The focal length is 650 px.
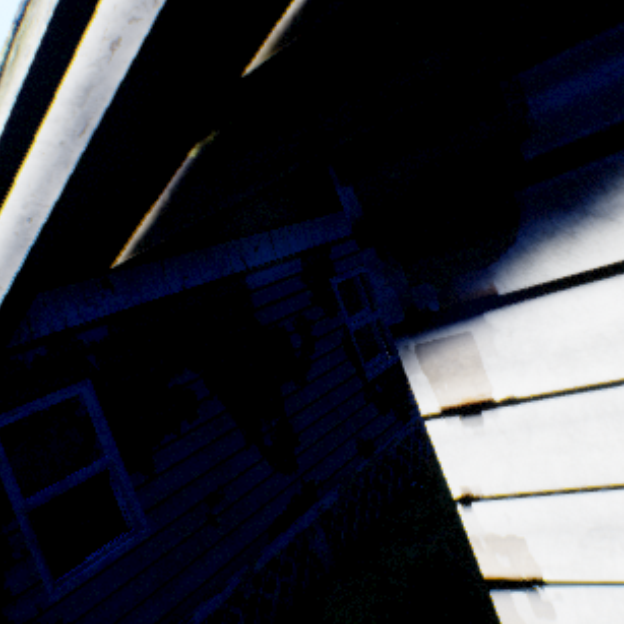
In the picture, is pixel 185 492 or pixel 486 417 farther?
pixel 185 492

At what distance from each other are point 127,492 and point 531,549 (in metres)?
5.46

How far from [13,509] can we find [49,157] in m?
4.99

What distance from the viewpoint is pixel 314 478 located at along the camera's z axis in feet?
27.0

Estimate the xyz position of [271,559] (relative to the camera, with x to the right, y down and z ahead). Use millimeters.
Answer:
(-432, 2786, 7586)

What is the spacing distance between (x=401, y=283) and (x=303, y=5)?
0.73m

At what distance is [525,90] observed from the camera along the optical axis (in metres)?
1.31

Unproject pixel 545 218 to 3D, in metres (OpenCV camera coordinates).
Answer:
(0.51, -0.20, 1.36)

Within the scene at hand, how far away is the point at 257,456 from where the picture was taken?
7.66 meters

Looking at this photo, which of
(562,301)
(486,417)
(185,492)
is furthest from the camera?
(185,492)

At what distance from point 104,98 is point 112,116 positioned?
47 mm

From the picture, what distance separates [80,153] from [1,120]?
6.6 inches

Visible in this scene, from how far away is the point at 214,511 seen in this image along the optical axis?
7069mm

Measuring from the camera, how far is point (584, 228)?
1.32m

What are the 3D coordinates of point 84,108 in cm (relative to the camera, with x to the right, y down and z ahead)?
(-46, -42, 135)

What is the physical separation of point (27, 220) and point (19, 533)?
4856 mm

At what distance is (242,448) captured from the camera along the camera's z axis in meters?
7.54

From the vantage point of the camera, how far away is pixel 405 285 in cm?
162

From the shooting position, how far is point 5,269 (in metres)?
1.70

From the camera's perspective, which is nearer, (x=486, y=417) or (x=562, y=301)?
(x=562, y=301)

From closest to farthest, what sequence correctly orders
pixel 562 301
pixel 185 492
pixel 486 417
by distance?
pixel 562 301
pixel 486 417
pixel 185 492

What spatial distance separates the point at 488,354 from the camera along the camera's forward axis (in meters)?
1.53
